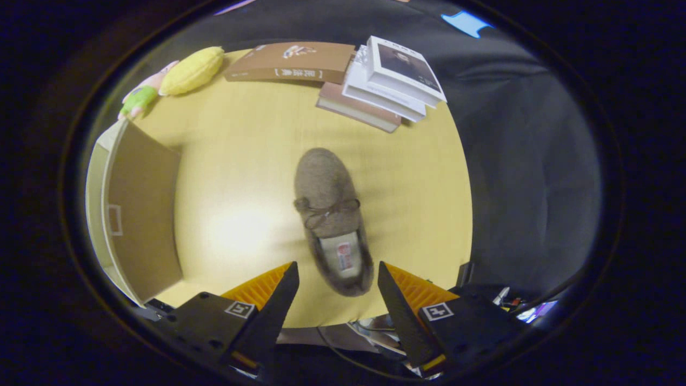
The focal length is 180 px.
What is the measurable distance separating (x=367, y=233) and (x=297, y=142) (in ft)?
0.707

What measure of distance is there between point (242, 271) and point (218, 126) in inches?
11.79

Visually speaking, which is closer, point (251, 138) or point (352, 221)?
point (352, 221)

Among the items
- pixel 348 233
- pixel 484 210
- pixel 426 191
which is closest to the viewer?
pixel 348 233

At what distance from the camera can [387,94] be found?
0.869ft

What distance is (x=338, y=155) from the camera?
0.302 m

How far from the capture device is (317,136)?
0.297m

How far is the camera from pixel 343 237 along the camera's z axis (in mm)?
205

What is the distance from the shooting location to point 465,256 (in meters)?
0.360

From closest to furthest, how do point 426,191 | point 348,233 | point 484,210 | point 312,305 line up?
1. point 348,233
2. point 312,305
3. point 426,191
4. point 484,210

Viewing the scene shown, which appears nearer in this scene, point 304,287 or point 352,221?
point 352,221

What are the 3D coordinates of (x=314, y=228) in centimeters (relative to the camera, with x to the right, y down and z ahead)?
(-3.2, 4.7, 19.8)

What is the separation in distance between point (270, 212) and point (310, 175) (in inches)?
4.00

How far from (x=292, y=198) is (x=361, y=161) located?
0.464 ft

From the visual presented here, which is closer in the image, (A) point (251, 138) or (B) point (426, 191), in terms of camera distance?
(A) point (251, 138)

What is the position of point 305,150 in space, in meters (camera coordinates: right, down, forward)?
(-0.064, -0.084, 0.287)

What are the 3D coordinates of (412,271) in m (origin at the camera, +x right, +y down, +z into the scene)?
(0.141, 0.183, 0.309)

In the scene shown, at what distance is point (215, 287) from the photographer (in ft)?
0.681

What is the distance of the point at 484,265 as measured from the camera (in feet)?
2.145

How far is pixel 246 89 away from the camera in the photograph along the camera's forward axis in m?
0.272

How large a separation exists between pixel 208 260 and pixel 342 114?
1.289 feet

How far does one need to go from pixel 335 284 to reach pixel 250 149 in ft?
0.889

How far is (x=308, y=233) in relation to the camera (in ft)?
0.700
